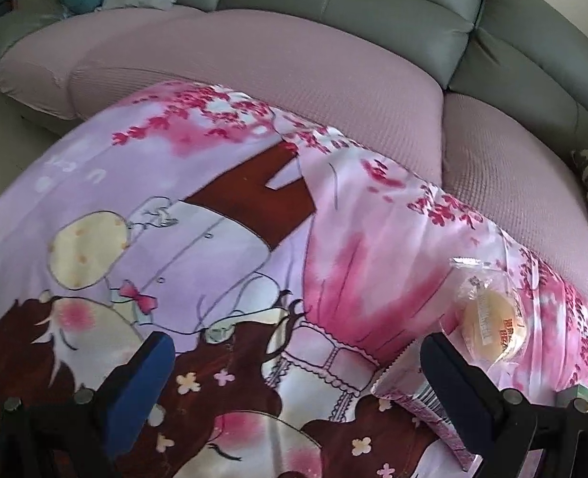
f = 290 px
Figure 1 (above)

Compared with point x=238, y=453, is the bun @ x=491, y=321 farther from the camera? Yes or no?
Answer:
yes
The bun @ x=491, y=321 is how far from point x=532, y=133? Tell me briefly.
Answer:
Estimated: 31 inches.
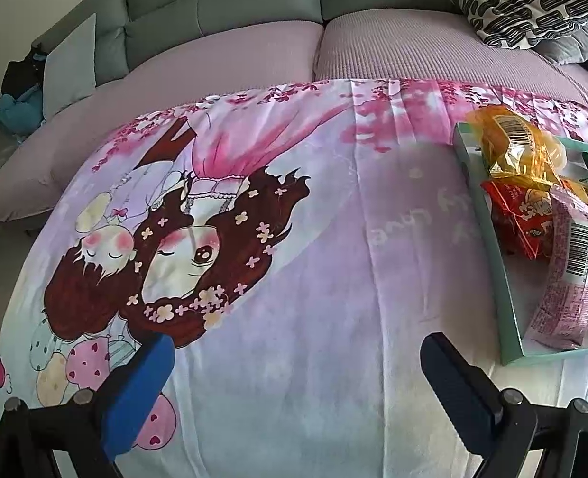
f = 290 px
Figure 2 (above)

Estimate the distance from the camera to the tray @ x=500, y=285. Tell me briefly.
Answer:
It's 6 inches away.
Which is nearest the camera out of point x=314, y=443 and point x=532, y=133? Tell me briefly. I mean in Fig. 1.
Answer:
That would be point x=314, y=443.
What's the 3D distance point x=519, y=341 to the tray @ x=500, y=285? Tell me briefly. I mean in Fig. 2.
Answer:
2 inches
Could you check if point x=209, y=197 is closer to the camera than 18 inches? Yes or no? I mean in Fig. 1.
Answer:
yes
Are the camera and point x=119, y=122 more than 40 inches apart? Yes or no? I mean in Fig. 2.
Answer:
no
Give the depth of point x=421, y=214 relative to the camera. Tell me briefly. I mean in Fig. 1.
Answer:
10 inches or so.
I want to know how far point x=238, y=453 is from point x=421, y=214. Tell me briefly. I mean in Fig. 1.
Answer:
~10 inches
